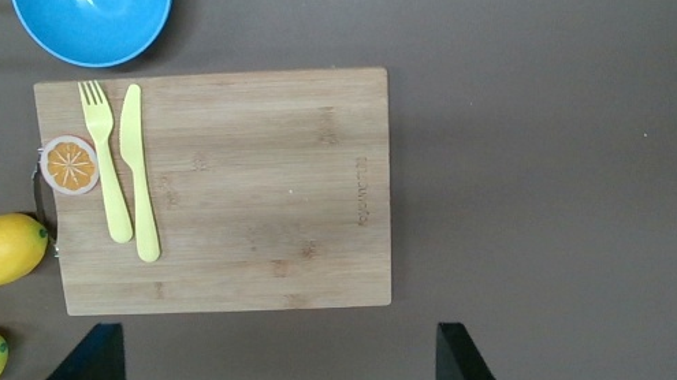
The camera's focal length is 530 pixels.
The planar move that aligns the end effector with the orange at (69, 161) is 222 mm left and 7 mm up.
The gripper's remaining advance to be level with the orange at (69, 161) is 336 mm.
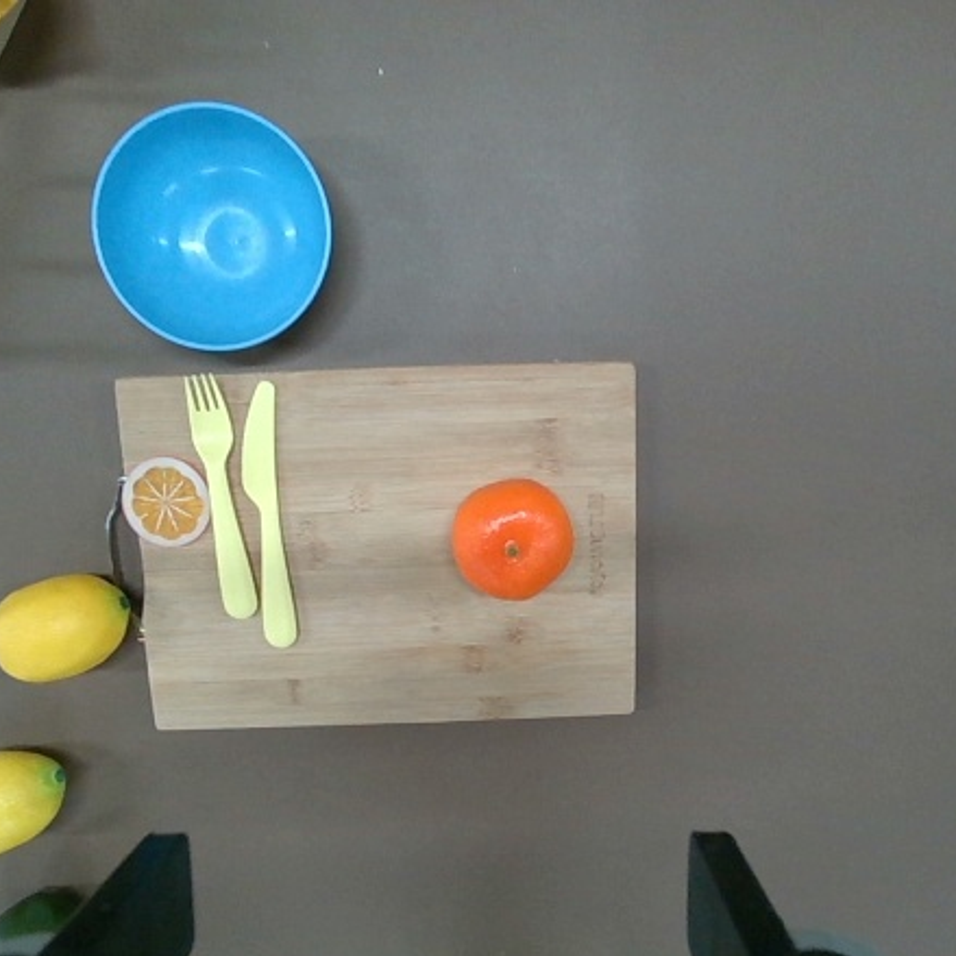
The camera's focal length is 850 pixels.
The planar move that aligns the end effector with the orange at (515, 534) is 22 mm right and 31 mm up.
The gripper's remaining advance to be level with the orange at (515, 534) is 335 mm.
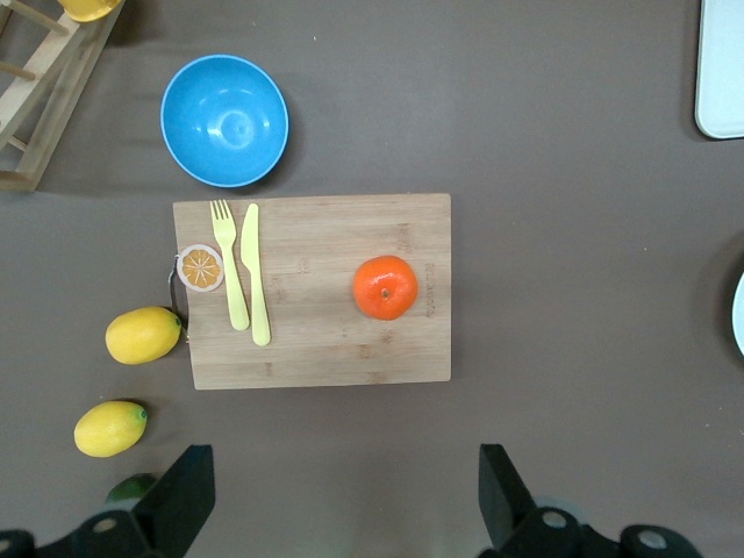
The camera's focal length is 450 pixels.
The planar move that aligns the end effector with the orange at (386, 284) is 22 mm right and 33 mm up.
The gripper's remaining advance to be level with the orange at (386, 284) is 336 mm.
